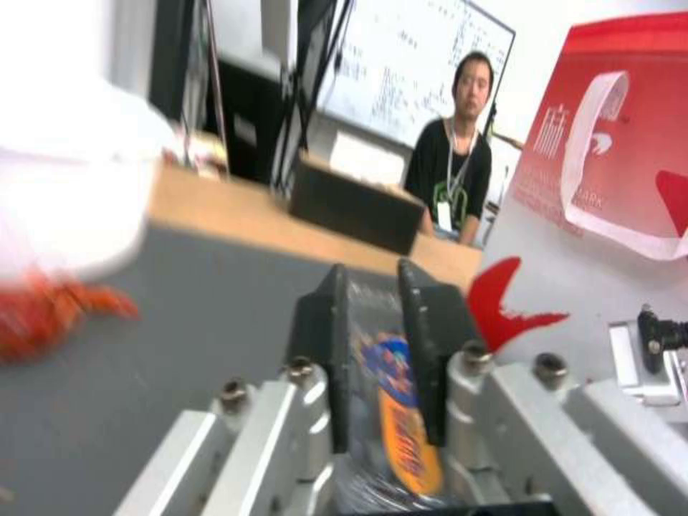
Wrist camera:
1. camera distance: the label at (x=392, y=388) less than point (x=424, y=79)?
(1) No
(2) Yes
2
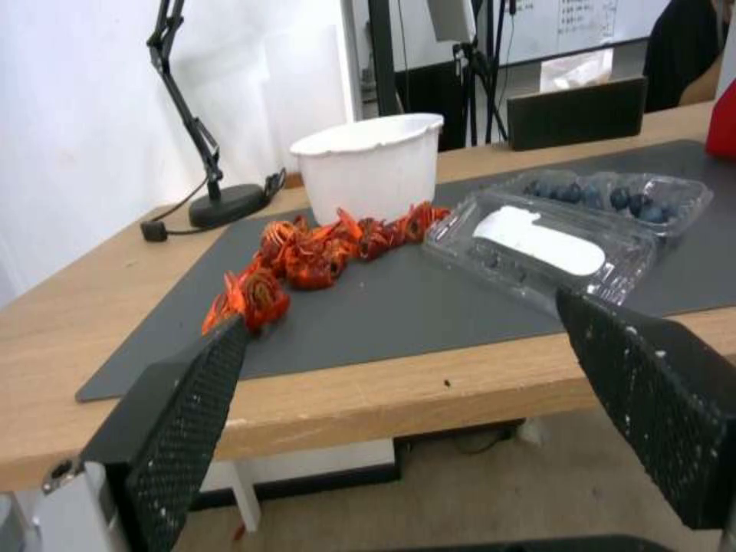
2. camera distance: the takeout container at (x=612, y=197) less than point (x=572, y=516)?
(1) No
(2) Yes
2
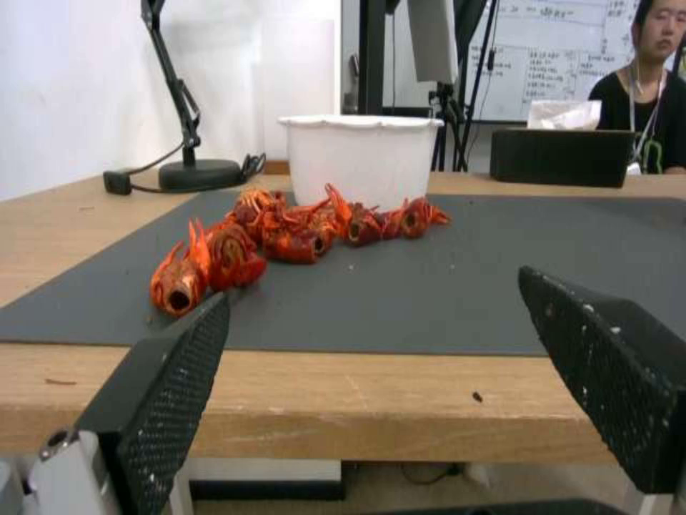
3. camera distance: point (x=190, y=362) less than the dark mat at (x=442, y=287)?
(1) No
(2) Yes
2
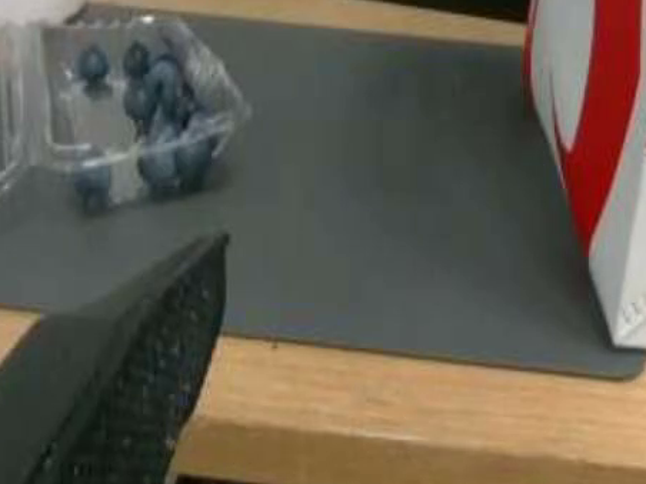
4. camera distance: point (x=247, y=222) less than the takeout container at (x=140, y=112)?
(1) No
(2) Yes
2
